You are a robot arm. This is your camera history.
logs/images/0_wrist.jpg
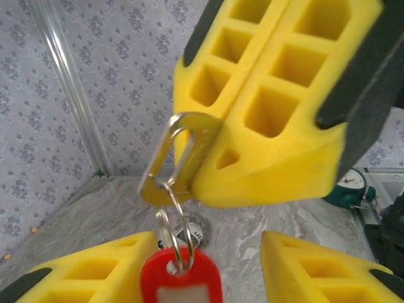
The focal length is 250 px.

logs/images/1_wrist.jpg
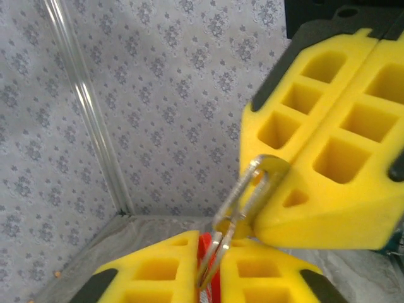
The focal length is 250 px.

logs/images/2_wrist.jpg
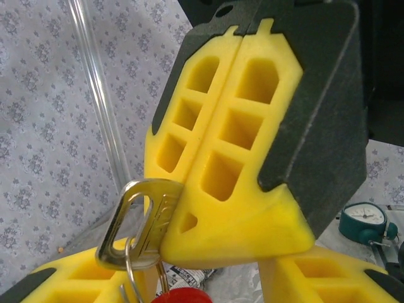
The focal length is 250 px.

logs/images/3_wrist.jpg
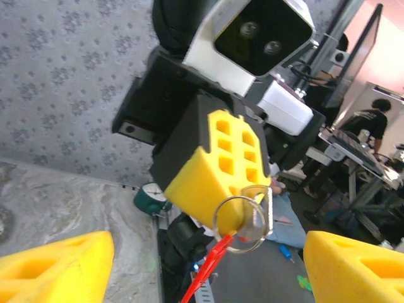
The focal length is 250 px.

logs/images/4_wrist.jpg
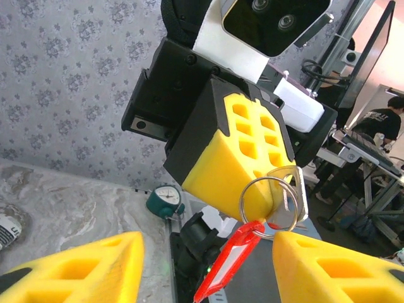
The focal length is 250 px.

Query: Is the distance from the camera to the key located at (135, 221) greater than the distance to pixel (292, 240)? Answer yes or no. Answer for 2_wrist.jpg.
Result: Yes
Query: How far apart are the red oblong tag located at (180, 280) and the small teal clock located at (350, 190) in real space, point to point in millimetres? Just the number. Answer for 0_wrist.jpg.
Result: 540
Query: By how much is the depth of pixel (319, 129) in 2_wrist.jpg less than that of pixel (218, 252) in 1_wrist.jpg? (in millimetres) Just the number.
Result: 21
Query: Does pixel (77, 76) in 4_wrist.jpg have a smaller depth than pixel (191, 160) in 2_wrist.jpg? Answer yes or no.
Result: No
